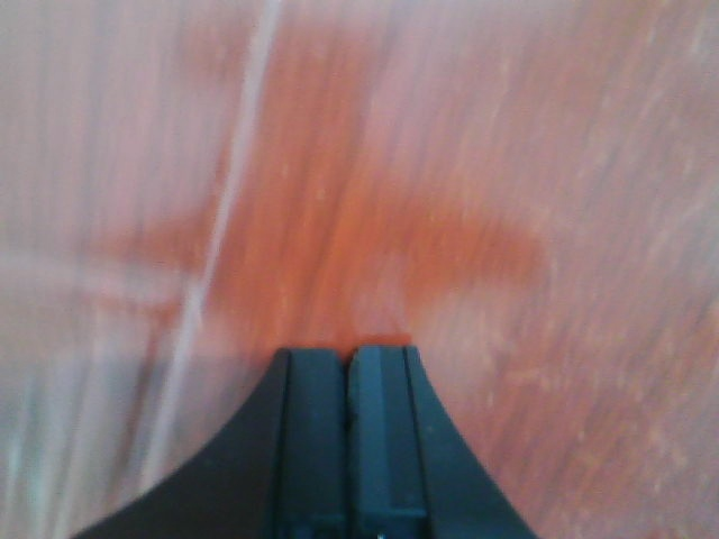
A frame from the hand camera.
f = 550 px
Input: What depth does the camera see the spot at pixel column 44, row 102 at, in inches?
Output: 3.8 inches.
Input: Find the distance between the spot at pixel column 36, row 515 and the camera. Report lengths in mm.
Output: About 127 millimetres from the camera.
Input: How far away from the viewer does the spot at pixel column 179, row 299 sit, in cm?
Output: Its depth is about 11.0 centimetres.
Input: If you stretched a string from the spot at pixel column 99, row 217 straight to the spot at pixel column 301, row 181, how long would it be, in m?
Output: Just about 0.038 metres.
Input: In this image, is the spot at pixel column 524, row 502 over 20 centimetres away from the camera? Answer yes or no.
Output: no
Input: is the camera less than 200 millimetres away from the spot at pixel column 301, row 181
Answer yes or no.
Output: yes
